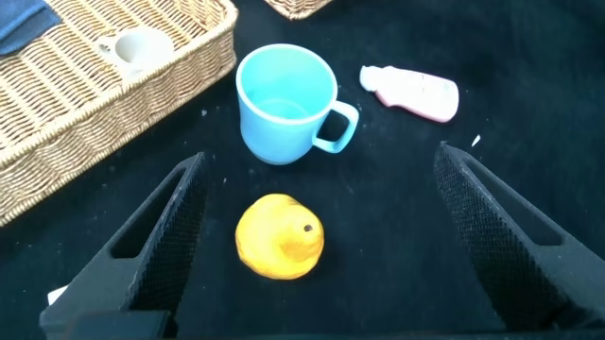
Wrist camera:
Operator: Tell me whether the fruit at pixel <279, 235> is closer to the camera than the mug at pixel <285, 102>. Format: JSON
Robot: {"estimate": true}
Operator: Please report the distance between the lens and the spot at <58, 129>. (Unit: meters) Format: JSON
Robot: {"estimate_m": 0.224}
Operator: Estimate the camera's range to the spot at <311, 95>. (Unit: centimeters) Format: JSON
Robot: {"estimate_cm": 28.6}
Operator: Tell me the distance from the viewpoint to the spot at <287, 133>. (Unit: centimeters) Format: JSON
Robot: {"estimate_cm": 24.5}
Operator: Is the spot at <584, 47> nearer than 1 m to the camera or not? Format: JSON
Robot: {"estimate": true}
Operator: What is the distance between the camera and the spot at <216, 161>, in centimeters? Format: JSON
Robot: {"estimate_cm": 30.5}
